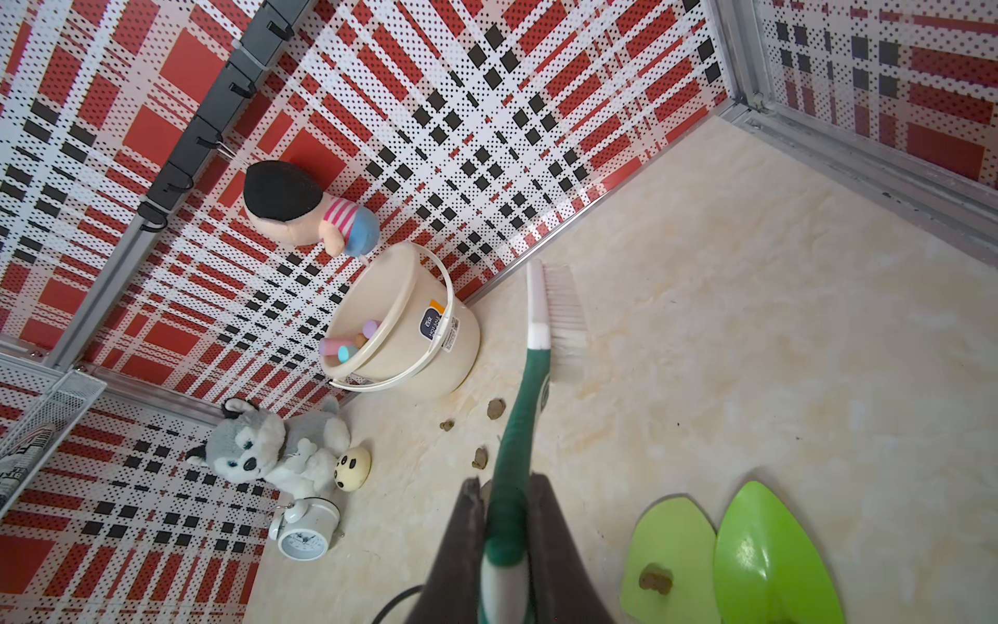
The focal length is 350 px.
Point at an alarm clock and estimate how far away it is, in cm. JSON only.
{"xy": [303, 525], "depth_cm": 54.4}
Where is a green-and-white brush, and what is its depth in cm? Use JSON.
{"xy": [556, 323], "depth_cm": 16.2}
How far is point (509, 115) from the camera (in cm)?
53.7
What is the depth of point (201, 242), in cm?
57.7
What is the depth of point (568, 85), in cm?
51.8
